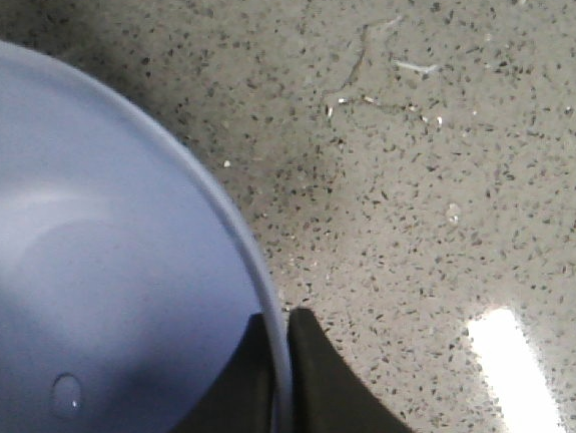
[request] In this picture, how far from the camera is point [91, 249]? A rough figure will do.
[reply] 14 cm
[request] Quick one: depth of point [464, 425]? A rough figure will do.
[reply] 19 cm
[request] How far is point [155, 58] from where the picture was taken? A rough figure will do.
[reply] 18 cm
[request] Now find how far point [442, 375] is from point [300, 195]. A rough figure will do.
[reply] 9 cm
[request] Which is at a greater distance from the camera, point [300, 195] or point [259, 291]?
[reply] Point [300, 195]
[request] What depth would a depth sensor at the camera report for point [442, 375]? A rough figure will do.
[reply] 19 cm
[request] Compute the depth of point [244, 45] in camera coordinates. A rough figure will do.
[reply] 18 cm
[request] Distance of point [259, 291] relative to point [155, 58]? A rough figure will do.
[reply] 11 cm
